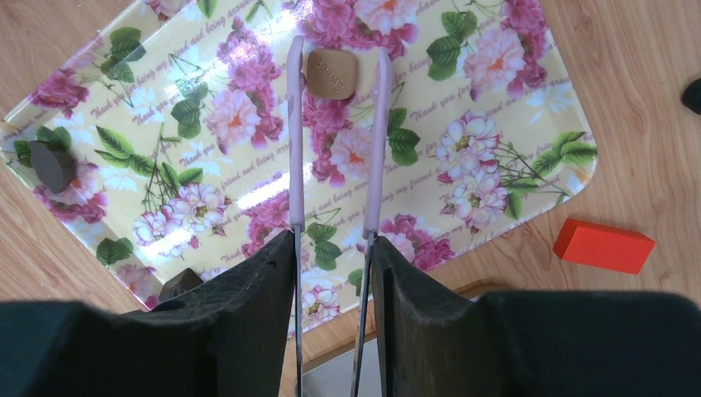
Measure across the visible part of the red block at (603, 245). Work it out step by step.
Physical size ≈ 2.8 cm
Opposite edges: (599, 268), (608, 226)
Size in the image = √((608 − 599)² + (268 − 226)²) = 43 px
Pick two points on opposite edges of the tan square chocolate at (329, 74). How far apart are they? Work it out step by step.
Physical size ≈ 2.6 cm
Opposite edges: (328, 99), (332, 49)
Size in the image = √((332 − 328)² + (99 − 49)²) = 50 px
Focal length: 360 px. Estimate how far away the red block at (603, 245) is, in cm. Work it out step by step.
Depth = focal length × physical size ÷ size in the image = 360 × 2.8 ÷ 43 = 23.4 cm
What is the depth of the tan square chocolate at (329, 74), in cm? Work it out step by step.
Depth = focal length × physical size ÷ size in the image = 360 × 2.6 ÷ 50 = 18.7 cm
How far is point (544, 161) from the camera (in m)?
0.209
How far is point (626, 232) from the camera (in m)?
0.218
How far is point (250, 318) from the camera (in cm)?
8.3
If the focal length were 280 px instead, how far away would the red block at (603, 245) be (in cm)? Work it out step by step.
Depth = focal length × physical size ÷ size in the image = 280 × 2.8 ÷ 43 = 18.2 cm
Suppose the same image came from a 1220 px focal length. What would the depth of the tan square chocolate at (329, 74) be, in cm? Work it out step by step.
Depth = focal length × physical size ÷ size in the image = 1220 × 2.6 ÷ 50 = 63.4 cm
